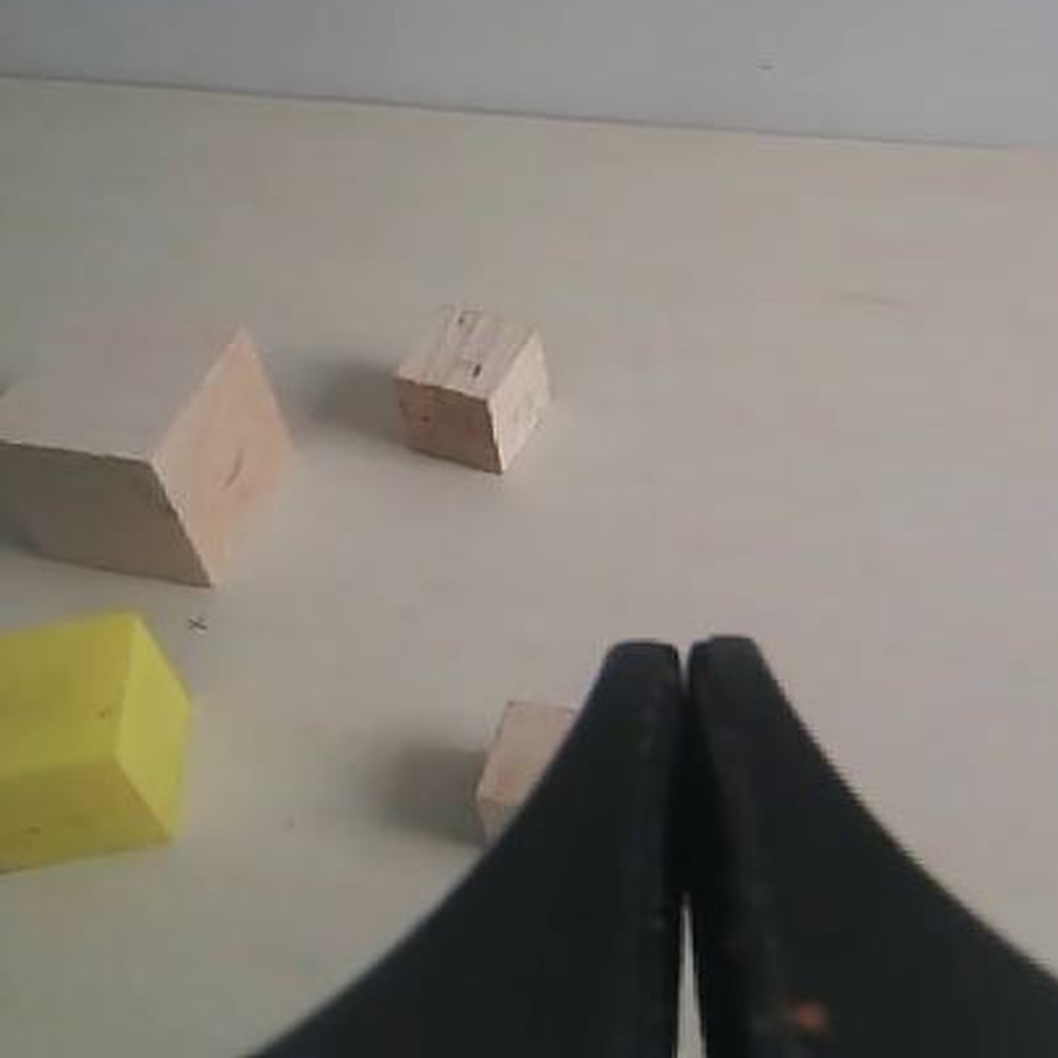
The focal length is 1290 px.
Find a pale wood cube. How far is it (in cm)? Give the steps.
Location: (476, 376)
Opposite edges: (399, 365), (545, 409)
Span in pixels = sqrt((545 - 399)**2 + (409 - 365)**2) = 152 px
Physical span ~ 7.1 cm
Distance from the camera = focal length * physical span / span in pixels = 1290 * 7.1 / 152 = 60.3 cm
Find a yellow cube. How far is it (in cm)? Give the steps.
Location: (61, 749)
Opposite edges: (39, 632), (79, 857)
Span in pixels = sqrt((79 - 39)**2 + (857 - 632)**2) = 229 px
Physical span ~ 8.0 cm
Distance from the camera = focal length * physical span / span in pixels = 1290 * 8.0 / 229 = 45.1 cm
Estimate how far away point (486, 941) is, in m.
0.071
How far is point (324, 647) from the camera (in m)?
0.521
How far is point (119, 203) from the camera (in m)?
0.747
